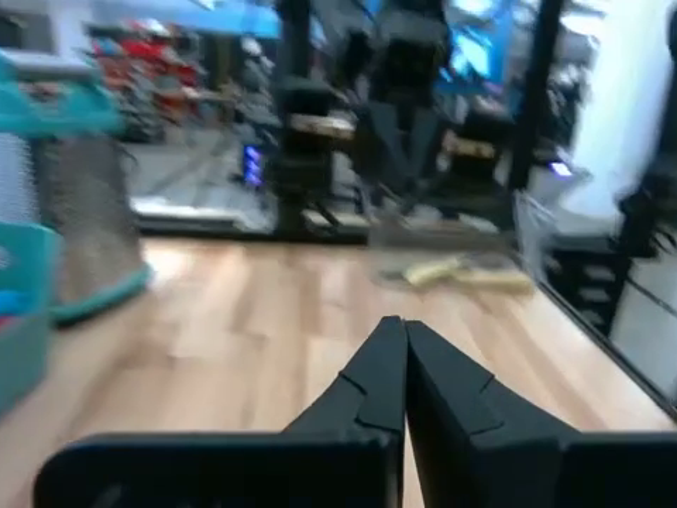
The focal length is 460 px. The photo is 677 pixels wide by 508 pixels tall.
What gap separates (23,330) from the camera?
1.191 feet

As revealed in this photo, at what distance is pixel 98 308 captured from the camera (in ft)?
1.664

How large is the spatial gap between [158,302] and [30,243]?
0.171 meters

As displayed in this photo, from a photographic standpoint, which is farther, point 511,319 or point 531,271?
point 531,271

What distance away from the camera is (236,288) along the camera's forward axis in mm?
608

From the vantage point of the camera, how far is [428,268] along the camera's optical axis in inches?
25.12

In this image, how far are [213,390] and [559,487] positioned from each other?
16.17 inches

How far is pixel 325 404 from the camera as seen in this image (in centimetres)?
6.6

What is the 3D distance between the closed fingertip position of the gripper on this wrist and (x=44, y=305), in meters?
0.390

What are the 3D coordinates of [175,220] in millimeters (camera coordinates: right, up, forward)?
(-279, 57, 799)

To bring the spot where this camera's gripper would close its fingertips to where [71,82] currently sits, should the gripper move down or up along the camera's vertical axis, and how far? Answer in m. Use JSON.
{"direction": "up", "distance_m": 0.195}

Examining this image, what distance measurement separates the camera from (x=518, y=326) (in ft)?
1.741

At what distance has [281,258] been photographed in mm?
712

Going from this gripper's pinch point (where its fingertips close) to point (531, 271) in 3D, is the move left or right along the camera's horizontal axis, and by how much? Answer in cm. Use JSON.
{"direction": "right", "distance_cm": 26.9}

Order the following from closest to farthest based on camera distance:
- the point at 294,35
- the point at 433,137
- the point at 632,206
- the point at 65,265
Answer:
the point at 433,137
the point at 65,265
the point at 294,35
the point at 632,206

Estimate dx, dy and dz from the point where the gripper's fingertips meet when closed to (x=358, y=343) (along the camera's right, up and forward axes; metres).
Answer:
(0.007, -0.076, 0.383)

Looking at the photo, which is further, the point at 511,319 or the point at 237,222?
the point at 237,222

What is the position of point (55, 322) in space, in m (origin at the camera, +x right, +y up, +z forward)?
(-0.304, -0.074, 0.503)

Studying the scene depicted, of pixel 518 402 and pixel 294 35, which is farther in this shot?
pixel 294 35

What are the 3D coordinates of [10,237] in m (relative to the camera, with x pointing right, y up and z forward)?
(-0.292, 0.014, 0.418)

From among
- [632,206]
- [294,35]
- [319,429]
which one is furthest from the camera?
[632,206]

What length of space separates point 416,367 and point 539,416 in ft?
0.083

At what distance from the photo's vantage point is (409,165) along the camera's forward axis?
0.386 m

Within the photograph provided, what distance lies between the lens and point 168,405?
1.288 feet

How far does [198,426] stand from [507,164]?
1.976ft

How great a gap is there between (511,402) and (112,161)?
545mm

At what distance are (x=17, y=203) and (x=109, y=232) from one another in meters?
0.088
